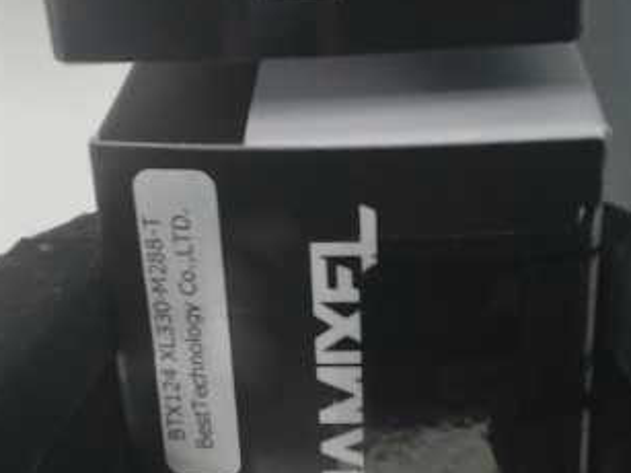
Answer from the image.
**Question:** Estimate the real-world distance between the spot at 99,256 and the spot at 72,198.
**Answer:** 56 mm

**Question:** Please report the distance between the lens and the spot at 1,171.
**Answer:** 181 mm

**Question:** For this image, is the spot at 85,5 less than 200 mm away from the camera? Yes or no?
**Answer:** yes

**Question:** When you look at this photo, can you tell me which of the two, the spot at 72,198 or the spot at 220,95, is positioned farther away from the camera that took it?
**Answer:** the spot at 72,198

